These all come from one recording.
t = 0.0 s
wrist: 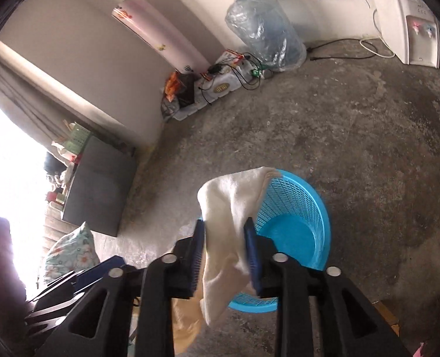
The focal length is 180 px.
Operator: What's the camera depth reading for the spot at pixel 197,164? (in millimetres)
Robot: about 792 mm
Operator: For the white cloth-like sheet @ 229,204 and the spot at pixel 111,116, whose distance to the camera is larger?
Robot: the spot at pixel 111,116
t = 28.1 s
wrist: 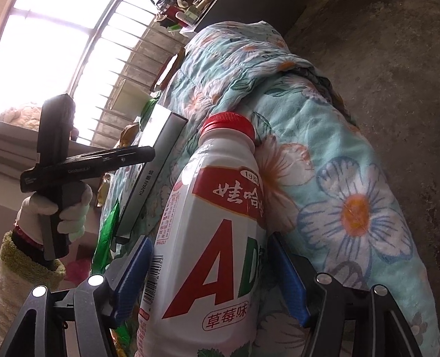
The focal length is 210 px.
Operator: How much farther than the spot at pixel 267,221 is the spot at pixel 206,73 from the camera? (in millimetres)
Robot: about 119 mm
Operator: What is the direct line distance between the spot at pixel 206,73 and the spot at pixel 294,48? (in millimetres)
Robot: about 880 mm
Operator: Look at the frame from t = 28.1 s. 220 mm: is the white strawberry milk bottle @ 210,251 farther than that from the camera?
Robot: nope
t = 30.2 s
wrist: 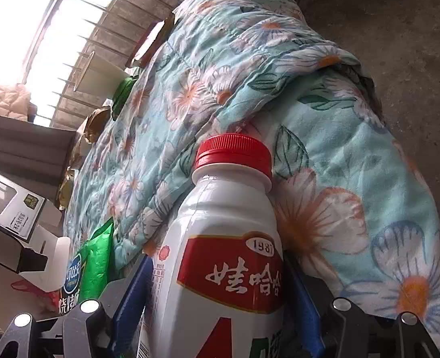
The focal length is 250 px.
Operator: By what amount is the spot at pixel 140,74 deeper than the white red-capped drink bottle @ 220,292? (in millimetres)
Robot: about 244 mm
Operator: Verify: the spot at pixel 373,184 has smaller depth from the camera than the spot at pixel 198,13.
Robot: yep
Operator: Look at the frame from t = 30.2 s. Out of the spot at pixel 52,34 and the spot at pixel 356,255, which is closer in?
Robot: the spot at pixel 356,255
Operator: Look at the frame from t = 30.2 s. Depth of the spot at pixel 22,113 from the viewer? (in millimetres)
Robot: about 1485 mm
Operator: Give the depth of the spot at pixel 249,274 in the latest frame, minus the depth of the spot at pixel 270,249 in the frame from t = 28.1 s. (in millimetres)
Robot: -21 mm
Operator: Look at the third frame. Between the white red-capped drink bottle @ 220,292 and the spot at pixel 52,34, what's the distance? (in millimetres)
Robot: about 2461 mm
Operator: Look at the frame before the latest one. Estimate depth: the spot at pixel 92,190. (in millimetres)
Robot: about 1470 mm
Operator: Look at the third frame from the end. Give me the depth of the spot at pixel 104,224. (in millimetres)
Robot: about 959 mm
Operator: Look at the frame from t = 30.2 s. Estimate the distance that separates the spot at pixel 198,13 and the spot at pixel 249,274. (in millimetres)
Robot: about 289 mm
